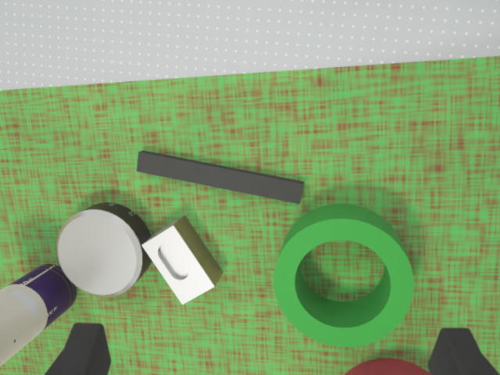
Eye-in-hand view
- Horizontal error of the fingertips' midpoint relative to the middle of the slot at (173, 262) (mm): 141
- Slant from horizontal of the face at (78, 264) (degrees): 0
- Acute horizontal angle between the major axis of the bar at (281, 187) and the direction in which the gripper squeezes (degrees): 8
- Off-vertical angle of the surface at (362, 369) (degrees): 0
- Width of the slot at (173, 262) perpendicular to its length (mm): 18
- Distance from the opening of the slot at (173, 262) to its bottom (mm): 7
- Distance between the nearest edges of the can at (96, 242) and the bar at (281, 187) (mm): 39
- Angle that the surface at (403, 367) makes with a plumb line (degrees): 0
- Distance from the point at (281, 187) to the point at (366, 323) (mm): 133
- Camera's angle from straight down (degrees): 16
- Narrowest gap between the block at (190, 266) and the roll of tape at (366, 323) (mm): 56
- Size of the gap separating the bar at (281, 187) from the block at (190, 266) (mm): 35
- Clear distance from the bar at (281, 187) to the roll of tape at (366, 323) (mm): 12
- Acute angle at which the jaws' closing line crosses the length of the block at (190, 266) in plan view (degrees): 55
